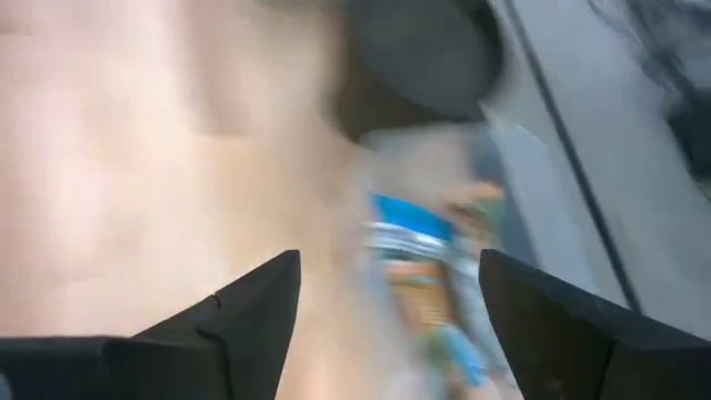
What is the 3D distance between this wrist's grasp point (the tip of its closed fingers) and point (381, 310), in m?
0.17

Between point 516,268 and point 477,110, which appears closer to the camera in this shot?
point 516,268

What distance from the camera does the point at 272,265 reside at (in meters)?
0.09

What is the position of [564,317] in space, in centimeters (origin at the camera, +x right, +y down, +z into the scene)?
(4.1, 2.2, 7.0)

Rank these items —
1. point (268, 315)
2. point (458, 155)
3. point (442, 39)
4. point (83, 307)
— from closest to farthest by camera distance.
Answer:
point (268, 315), point (83, 307), point (442, 39), point (458, 155)

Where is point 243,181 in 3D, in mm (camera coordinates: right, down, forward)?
(-78, -14, 252)

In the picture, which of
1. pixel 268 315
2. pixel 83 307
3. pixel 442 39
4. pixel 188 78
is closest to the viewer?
pixel 268 315

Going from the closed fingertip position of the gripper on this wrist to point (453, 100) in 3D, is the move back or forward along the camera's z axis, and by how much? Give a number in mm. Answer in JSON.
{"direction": "forward", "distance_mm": 115}

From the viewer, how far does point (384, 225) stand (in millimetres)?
229

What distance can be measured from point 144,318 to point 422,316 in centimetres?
16.4

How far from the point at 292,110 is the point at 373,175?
0.08 meters

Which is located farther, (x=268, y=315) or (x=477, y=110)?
(x=477, y=110)

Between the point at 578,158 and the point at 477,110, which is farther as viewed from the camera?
the point at 578,158

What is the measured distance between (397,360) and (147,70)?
268mm

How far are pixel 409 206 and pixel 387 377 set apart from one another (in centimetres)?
12.1

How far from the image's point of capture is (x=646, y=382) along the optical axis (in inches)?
2.09

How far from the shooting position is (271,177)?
26.0cm

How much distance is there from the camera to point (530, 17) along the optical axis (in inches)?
18.48

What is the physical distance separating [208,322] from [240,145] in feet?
0.70

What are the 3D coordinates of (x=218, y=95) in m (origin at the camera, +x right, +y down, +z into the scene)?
(-0.100, -0.077, 0.261)

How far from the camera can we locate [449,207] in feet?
1.01

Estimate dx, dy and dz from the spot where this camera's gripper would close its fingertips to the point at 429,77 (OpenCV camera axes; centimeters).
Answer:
(3.5, -9.5, 11.4)

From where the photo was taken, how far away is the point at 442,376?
245 mm

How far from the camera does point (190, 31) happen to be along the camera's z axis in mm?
267

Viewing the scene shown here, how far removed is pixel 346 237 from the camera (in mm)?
264

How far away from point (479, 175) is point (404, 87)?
151 mm

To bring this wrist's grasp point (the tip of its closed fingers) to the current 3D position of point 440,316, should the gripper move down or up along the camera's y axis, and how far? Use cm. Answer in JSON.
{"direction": "down", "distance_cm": 5.4}
